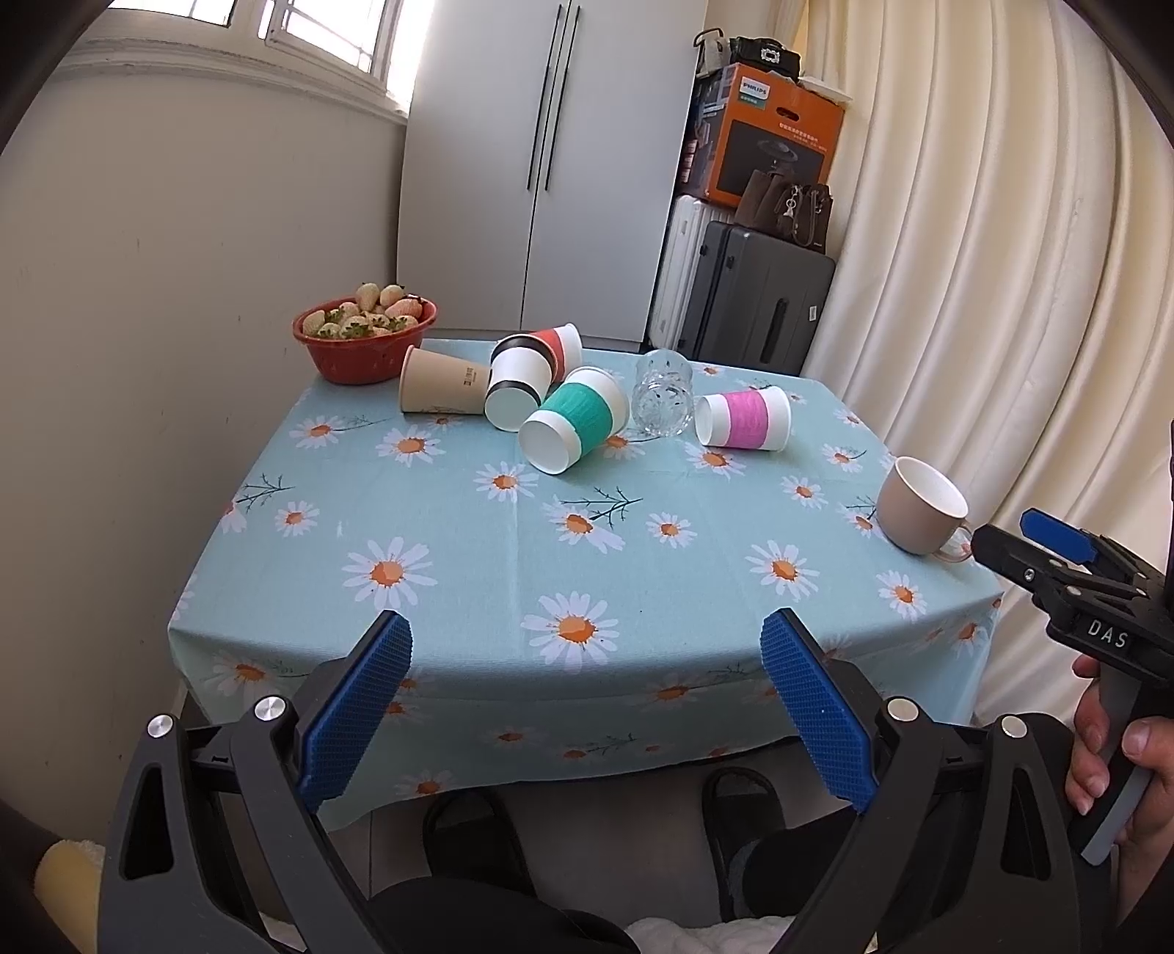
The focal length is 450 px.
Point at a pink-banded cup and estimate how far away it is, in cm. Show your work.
Location: (745, 419)
Edges: (743, 390), (743, 450)
Span in pixels = 450 - 390 = 60 px
Physical span ≈ 6.4 cm
Depth = focal length × physical span / span in pixels = 450 × 6.4 / 60 = 48.0 cm
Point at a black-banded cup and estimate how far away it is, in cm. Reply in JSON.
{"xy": [518, 382], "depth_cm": 42.0}
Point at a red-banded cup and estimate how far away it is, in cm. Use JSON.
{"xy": [558, 343], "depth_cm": 50.4}
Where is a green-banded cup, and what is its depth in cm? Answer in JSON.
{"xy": [577, 430], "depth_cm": 38.1}
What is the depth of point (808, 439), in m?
0.550
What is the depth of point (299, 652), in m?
0.226
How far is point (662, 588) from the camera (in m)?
0.318
